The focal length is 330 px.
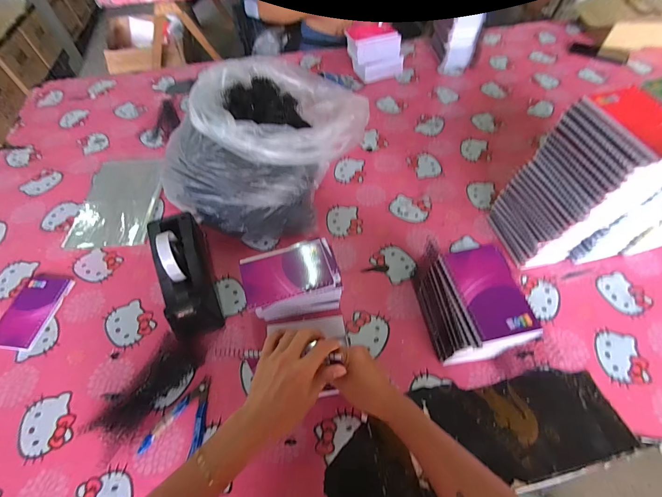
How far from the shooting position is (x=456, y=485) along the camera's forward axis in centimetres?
35.2

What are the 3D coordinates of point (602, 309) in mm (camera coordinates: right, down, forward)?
(482, 108, 578)

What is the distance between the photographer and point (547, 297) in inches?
23.15

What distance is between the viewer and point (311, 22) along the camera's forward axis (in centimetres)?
108.3

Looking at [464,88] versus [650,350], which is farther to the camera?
[464,88]

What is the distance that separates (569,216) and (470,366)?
0.908ft

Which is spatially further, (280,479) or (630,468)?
(630,468)

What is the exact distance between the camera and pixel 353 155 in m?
0.817

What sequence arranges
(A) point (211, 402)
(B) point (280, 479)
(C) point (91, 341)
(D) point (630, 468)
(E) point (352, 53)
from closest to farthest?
(B) point (280, 479) → (A) point (211, 402) → (C) point (91, 341) → (E) point (352, 53) → (D) point (630, 468)

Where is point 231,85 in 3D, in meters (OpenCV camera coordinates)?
(-0.203, -0.332, 0.661)

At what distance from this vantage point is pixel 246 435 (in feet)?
1.161

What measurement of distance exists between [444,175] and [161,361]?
2.276 feet

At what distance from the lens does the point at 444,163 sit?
31.42 inches

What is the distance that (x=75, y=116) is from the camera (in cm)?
94.6

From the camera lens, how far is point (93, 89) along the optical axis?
1029 mm

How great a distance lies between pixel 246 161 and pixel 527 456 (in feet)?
2.047

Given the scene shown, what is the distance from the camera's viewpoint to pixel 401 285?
0.604 meters

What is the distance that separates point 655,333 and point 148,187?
40.63 inches

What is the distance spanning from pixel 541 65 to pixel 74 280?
4.713 feet

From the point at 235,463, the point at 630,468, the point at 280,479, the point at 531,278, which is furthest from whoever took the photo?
the point at 630,468

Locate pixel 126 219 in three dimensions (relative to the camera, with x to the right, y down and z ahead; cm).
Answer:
(-44.0, -6.3, 70.1)

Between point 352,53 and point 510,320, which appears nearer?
point 510,320

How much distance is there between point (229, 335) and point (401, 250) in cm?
35.7
